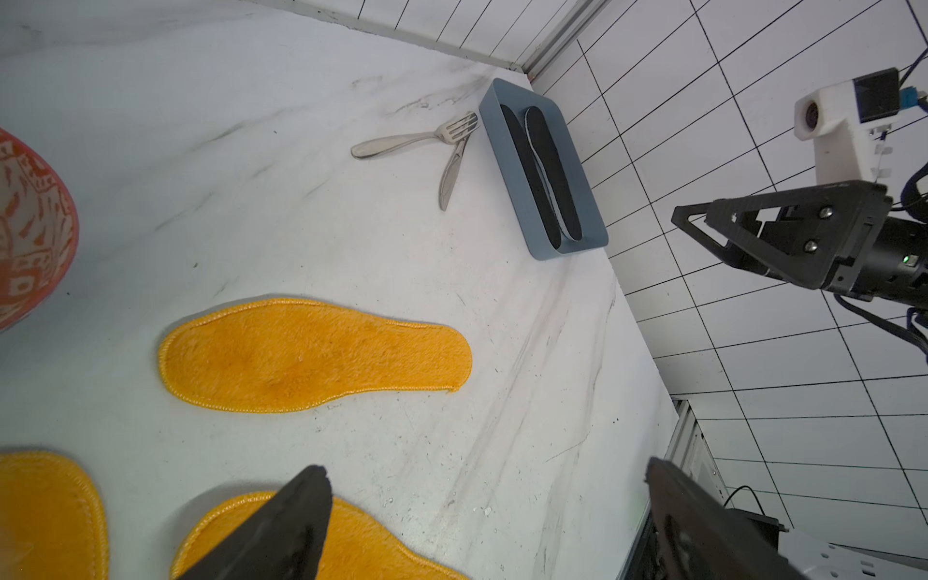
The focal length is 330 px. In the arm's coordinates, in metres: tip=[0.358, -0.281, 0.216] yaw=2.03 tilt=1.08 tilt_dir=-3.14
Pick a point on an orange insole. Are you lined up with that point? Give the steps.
Orange insole: at (278, 355)
Going straight down, the gripper lands at: (303, 465)
Gap right in the image ≈ -0.033 m
Gap up in the image ≈ 0.069 m
Image right, in the arm's axes = (cos(yaw), sin(yaw)) = (cos(2.03), sin(2.03)) = (-0.443, 0.896)
Image up, in the arm's axes = (-sin(yaw), cos(yaw)) = (-0.896, -0.443)
Move = gap right × image right + gap up × image up = -0.033 × (-0.443, 0.896) + 0.069 × (-0.896, -0.443) = (-0.047, -0.060) m
New position = tip + move = (0.358, -0.281) + (-0.047, -0.060) = (0.311, -0.341) m
Length of the move = √((-0.047)² + (-0.060)²) = 0.076 m
Lined up (within 0.02 m)? 0.076 ≥ 0.02, so no
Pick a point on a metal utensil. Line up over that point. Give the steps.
Metal utensil: at (456, 129)
Going straight down, the gripper lands at: (303, 465)
Gap right in the image ≈ 0.105 m
Gap up in the image ≈ 0.384 m
Image right, in the arm's axes = (cos(yaw), sin(yaw)) = (cos(2.03), sin(2.03)) = (-0.443, 0.896)
Image up, in the arm's axes = (-sin(yaw), cos(yaw)) = (-0.896, -0.443)
Move = gap right × image right + gap up × image up = 0.105 × (-0.443, 0.896) + 0.384 × (-0.896, -0.443) = (-0.391, -0.076) m
New position = tip + move = (0.358, -0.281) + (-0.391, -0.076) = (-0.033, -0.357) m
Length of the move = √((-0.391)² + (-0.076)²) = 0.398 m
Lined up to begin with (within 0.02 m)? 0.398 ≥ 0.02, so no
